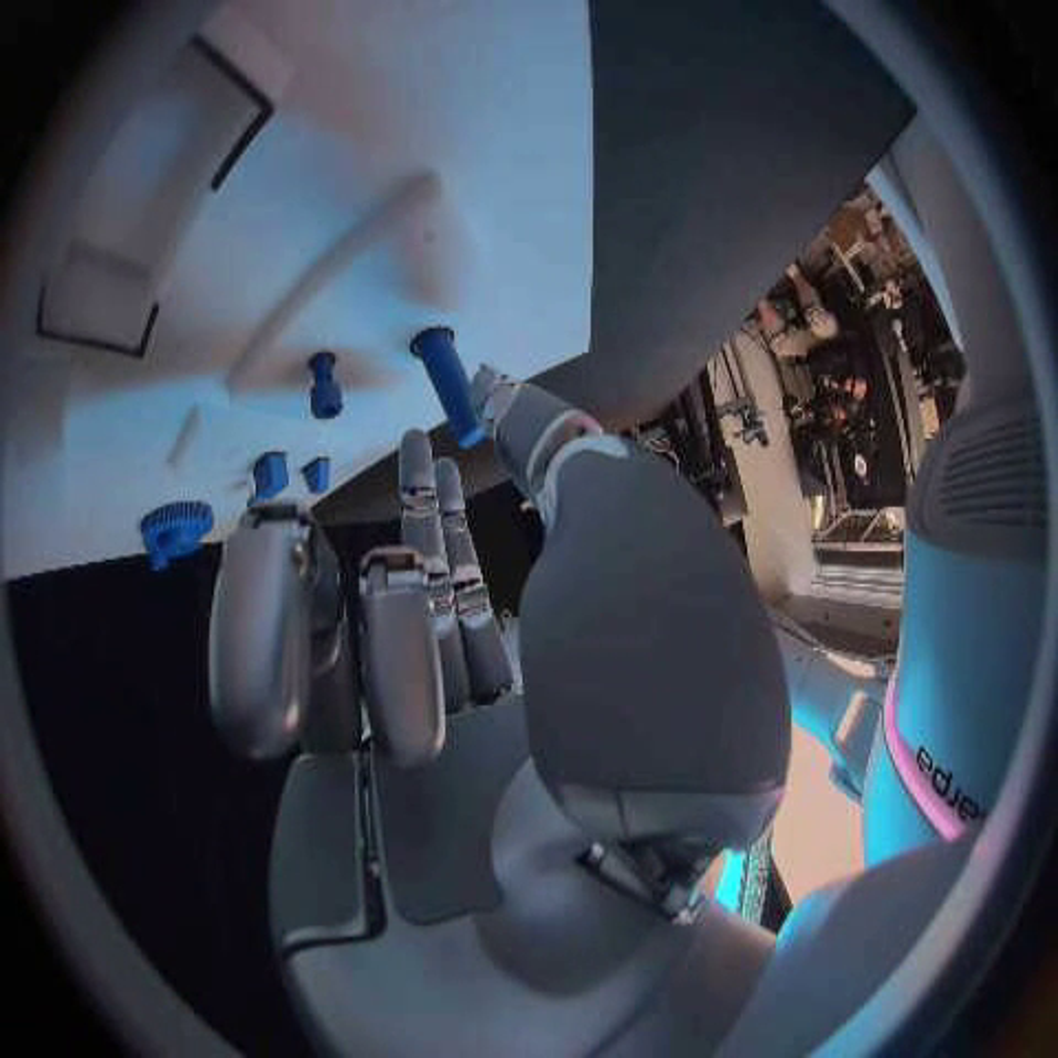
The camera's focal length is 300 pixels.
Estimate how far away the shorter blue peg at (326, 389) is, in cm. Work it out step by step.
Actual span: about 2.3 cm
Edge pixels: (326, 351), (326, 419)
Span in pixels = 419 - 351 = 68 px
Depth = focal length * actual span / span in pixels = 300 * 2.3 / 68 = 10.1 cm
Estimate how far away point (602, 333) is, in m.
0.189
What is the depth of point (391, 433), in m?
0.200
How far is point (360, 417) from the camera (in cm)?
15.6
